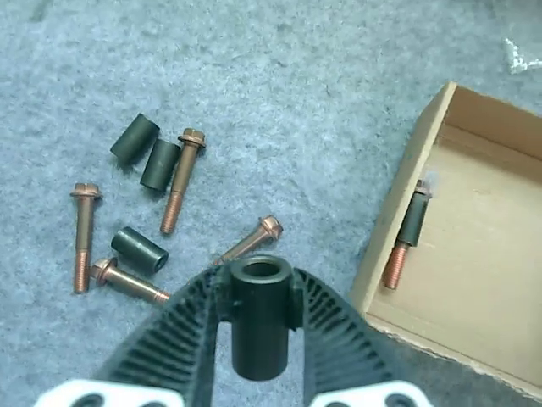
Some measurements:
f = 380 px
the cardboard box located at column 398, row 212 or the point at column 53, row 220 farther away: point at column 53, row 220
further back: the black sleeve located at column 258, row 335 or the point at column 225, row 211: point at column 225, row 211
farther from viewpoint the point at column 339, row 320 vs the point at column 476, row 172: point at column 476, row 172
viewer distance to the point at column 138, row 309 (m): 0.26
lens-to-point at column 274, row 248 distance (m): 0.27
